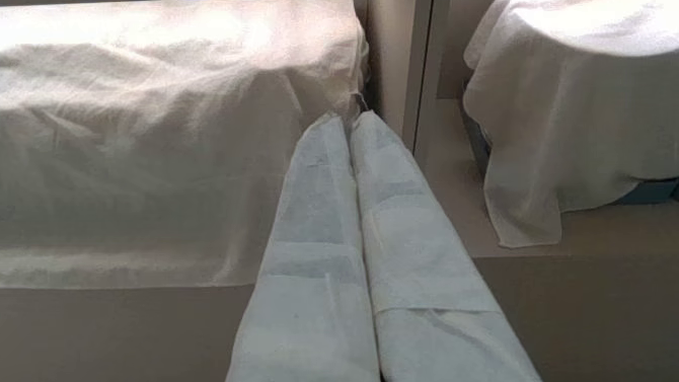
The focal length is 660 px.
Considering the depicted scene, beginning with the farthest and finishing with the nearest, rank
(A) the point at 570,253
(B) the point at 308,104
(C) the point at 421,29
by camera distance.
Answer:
(A) the point at 570,253
(B) the point at 308,104
(C) the point at 421,29

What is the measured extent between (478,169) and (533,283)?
0.184 metres

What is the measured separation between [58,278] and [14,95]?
0.250 metres

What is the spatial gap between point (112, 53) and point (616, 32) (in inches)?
25.60

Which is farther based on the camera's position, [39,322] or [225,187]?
[39,322]

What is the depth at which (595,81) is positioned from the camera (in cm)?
83.6

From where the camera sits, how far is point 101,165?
2.791 feet

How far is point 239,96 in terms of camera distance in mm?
825

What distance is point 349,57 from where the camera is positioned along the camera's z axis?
2.824 feet

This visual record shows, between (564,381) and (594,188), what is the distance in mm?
408

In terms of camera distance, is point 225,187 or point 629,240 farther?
point 629,240

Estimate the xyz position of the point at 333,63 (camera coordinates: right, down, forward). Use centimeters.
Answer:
(-0.8, -16.5, 84.9)

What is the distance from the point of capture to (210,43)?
0.870 m

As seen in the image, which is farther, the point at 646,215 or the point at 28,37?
the point at 646,215

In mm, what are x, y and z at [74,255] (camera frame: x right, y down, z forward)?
(-362, 88, 879)

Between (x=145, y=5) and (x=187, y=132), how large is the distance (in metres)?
0.224

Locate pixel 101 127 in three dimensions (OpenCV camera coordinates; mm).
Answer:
(-308, -83, 834)

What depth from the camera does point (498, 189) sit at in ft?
3.114

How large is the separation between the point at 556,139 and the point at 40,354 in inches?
32.67

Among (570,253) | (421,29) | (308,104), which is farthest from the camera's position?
(570,253)

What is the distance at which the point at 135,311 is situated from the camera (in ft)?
3.106

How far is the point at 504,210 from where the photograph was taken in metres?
0.948

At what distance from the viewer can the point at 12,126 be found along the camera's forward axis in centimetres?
83.1
